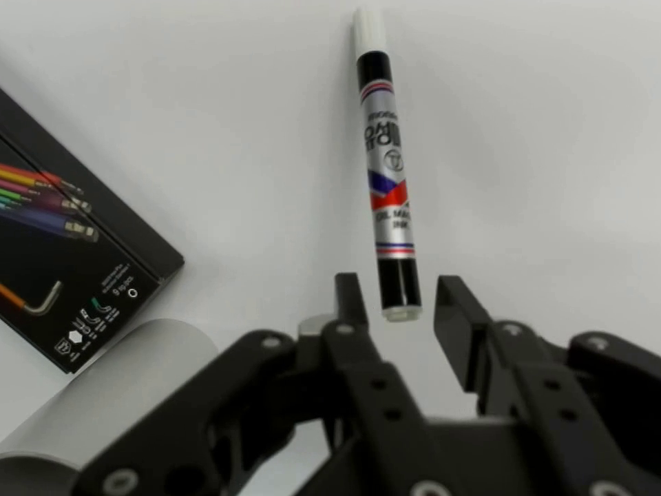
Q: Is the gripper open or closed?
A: It is open.
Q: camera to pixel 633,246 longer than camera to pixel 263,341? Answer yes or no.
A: yes
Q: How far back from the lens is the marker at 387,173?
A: approx. 20.2 cm
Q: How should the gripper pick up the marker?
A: Close the fingers gently on both sides of its barrel and lift it without pulling on the cap.
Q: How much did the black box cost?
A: Can't tell from the photo.
